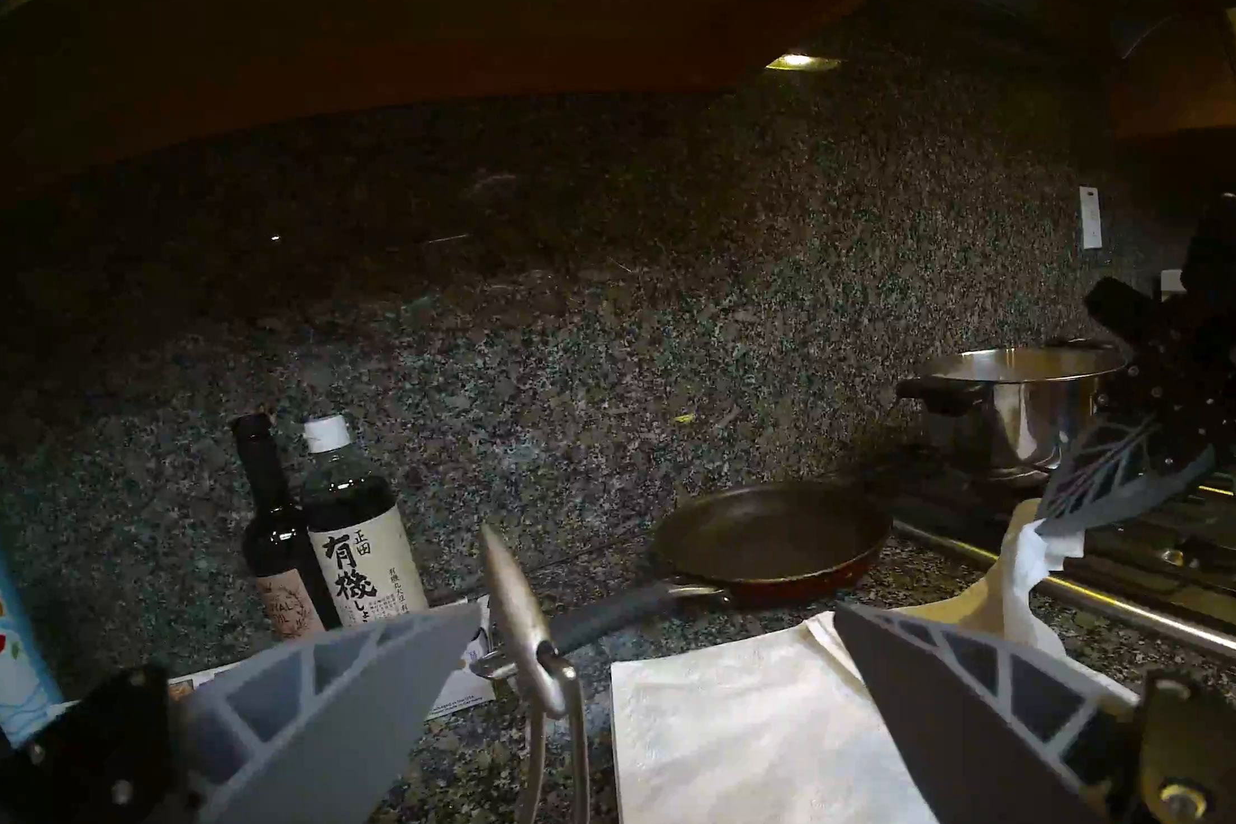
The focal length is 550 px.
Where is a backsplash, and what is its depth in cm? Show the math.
Pixel: (573, 311)
Edge pixels: (485, 100), (622, 529)
Size in the image = sqrt((622 - 485)^2 + (529 - 100)^2) = 450 px
Real size ≈ 44.2 cm
Depth = focal length * real size / size in the image = 550 * 44.2 / 450 = 54.0 cm
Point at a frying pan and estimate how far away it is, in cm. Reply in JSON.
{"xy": [798, 540], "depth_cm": 50.3}
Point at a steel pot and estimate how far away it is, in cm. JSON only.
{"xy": [1007, 412], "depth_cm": 47.6}
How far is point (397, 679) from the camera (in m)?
0.085
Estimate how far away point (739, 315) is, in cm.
60.8
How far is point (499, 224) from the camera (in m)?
0.488
